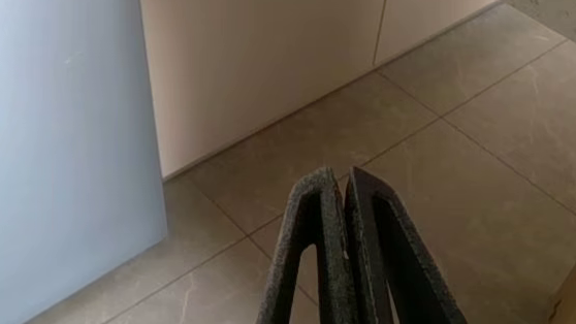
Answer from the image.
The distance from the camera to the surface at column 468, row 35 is 192 cm.
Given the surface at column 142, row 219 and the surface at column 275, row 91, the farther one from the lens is the surface at column 275, row 91.
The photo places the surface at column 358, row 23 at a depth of 151 cm.
